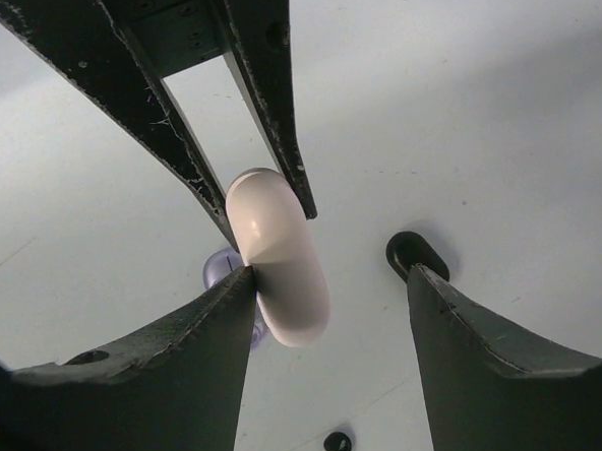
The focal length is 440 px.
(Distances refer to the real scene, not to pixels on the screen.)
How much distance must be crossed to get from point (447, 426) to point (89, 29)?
0.410 feet

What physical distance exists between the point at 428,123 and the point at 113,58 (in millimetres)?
356

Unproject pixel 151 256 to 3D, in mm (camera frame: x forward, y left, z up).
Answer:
(405, 134, -28)

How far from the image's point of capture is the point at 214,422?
0.097 m

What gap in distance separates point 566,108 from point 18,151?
531 millimetres

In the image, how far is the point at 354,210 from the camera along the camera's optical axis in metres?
0.412

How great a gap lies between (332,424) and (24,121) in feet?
1.289

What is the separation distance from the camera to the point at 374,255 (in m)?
0.407

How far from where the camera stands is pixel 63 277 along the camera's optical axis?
0.403 m

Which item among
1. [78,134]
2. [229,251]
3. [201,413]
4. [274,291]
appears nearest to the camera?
[201,413]

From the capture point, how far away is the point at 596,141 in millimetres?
422

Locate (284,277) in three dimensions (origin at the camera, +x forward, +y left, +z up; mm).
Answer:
(147, 5, -17)

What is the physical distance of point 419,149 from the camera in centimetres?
41.9

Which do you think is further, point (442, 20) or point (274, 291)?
point (442, 20)

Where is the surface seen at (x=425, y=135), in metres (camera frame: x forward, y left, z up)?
(0.420, -0.123, 0.088)

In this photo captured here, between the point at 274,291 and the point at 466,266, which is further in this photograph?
the point at 466,266

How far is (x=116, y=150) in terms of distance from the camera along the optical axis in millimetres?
415

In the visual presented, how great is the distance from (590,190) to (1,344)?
0.567 m

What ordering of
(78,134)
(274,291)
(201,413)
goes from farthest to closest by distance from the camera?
(78,134), (274,291), (201,413)

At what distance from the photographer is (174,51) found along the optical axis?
0.550 ft

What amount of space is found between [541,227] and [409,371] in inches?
7.52

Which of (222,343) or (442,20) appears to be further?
(442,20)

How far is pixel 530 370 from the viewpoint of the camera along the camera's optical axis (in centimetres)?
6.0
